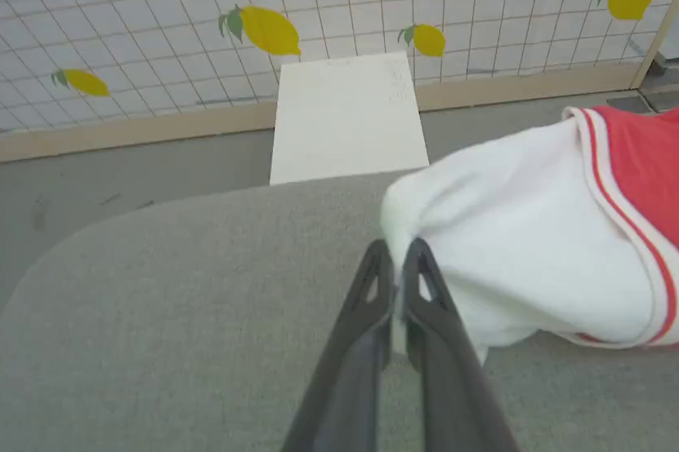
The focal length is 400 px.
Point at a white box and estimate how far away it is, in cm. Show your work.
Pixel: (347, 120)
Opposite edges: (276, 125), (417, 107)
Apparent span = √((417 - 276)² + (125 - 107)²) = 142 px
Actual span ≈ 22.4 cm
Distance = focal length · actual span / apparent span = 400 · 22.4 / 142 = 63.1 cm
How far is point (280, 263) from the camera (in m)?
0.235
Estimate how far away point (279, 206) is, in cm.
26.6
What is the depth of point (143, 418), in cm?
19.2
